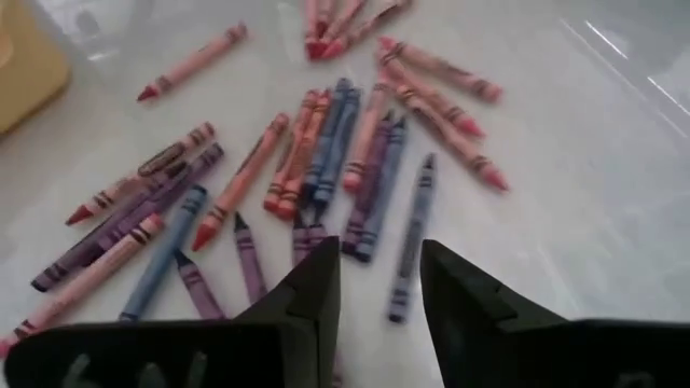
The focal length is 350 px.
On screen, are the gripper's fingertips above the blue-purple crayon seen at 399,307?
yes

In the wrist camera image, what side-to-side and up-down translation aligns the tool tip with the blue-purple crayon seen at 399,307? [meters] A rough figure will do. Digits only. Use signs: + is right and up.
(0.01, -0.05)

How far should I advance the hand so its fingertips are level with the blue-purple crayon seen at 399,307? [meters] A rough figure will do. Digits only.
0.04

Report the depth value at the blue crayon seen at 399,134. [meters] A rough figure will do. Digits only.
0.20

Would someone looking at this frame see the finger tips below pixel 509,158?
yes

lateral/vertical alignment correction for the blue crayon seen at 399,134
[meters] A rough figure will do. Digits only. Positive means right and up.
(0.02, 0.02)

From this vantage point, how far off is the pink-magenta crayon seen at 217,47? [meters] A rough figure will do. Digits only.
0.26

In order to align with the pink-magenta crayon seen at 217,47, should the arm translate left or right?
left

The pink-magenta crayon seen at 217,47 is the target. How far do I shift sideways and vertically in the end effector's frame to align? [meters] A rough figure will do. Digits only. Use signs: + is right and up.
(-0.11, 0.07)

